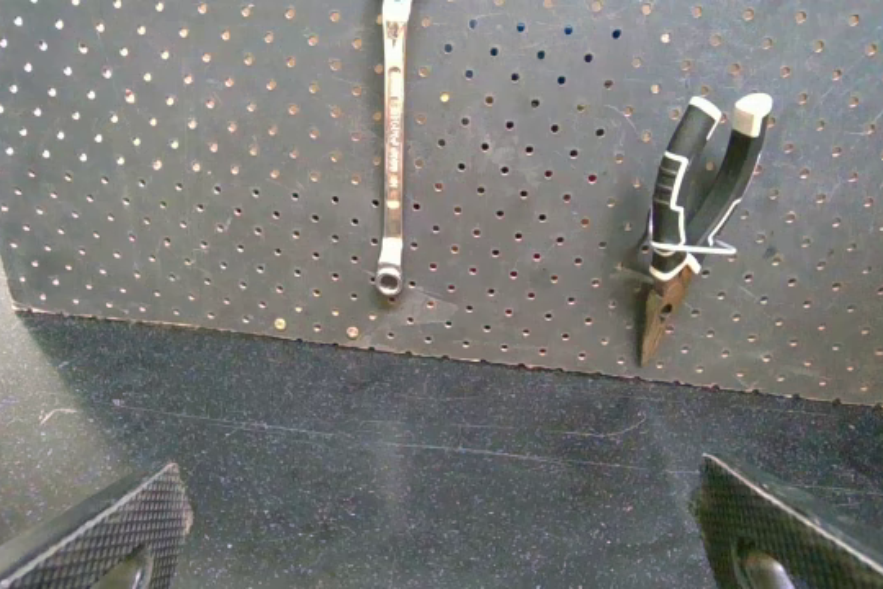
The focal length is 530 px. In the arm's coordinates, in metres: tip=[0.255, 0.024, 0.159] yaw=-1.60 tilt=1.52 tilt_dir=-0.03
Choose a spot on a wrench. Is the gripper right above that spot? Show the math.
Wrench: pixel (394, 275)
Spot straight below the gripper: below the image
Error right in the image ≈ -0.032 m
Error up in the image ≈ 0.234 m
Image right, in the arm's axes = (cos(yaw), sin(yaw)) = (cos(-1.60), sin(-1.60)) = (-0.029, -1.000)
Image up, in the arm's axes = (-sin(yaw), cos(yaw)) = (1.000, -0.029)
Move = error right * image right + error up * image up = -0.032 * (-0.029, -1.000) + 0.234 * (1.000, -0.029) = (0.235, 0.025) m
New position = tip + move = (0.255, 0.024) + (0.235, 0.025) = (0.490, 0.049) m
Length of the move = sqrt(0.235^2 + 0.025^2) = 0.236 m
Lined up (within 0.02 m)? 0.236 >= 0.02, so no
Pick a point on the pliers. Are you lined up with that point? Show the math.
Pliers: pixel (689, 213)
Spot straight below the gripper: below the image
Error right in the image ≈ 0.135 m
Error up in the image ≈ 0.224 m
Image right, in the arm's axes = (cos(yaw), sin(yaw)) = (cos(-1.60), sin(-1.60)) = (-0.029, -1.000)
Image up, in the arm's axes = (-sin(yaw), cos(yaw)) = (1.000, -0.029)
Move = error right * image right + error up * image up = 0.135 * (-0.029, -1.000) + 0.224 * (1.000, -0.029) = (0.220, -0.141) m
New position = tip + move = (0.255, 0.024) + (0.220, -0.141) = (0.475, -0.117) m
Length of the move = sqrt(0.220^2 + (-0.141)^2) = 0.261 m
Lined up (within 0.02 m)? 0.261 >= 0.02, so no
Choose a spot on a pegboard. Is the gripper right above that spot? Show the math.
Pegboard: pixel (175, 116)
Spot straight below the gripper: below the image
Error right in the image ≈ -0.176 m
Error up in the image ≈ 0.264 m
Image right, in the arm's axes = (cos(yaw), sin(yaw)) = (cos(-1.60), sin(-1.60)) = (-0.029, -1.000)
Image up, in the arm's axes = (-sin(yaw), cos(yaw)) = (1.000, -0.029)
Move = error right * image right + error up * image up = -0.176 * (-0.029, -1.000) + 0.264 * (1.000, -0.029) = (0.269, 0.168) m
New position = tip + move = (0.255, 0.024) + (0.269, 0.168) = (0.524, 0.192) m
Length of the move = sqrt(0.269^2 + 0.168^2) = 0.317 m
Lined up (within 0.02 m)? 0.317 >= 0.02, so no
